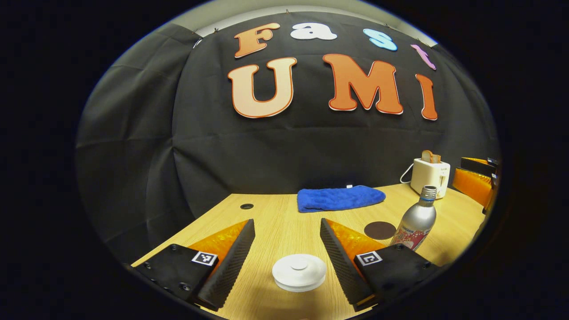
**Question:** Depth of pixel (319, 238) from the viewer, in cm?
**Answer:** about 31.0 centimetres

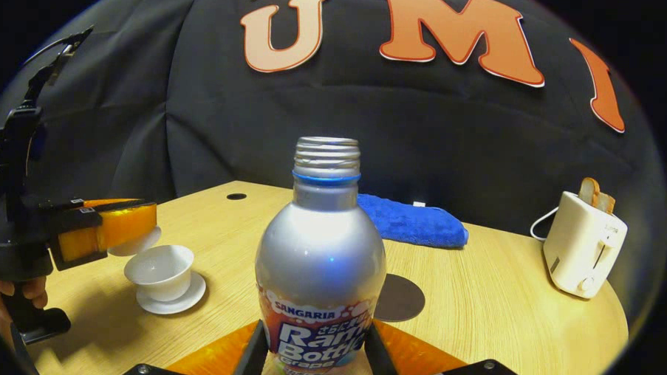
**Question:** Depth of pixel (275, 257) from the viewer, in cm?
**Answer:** about 8.8 centimetres

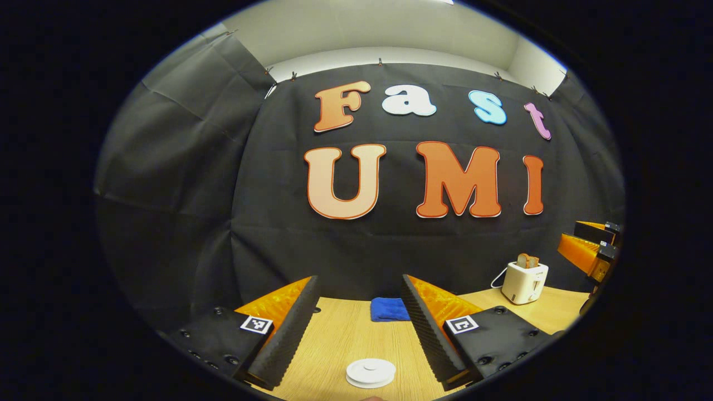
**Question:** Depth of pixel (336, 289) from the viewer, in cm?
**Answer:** about 62.5 centimetres

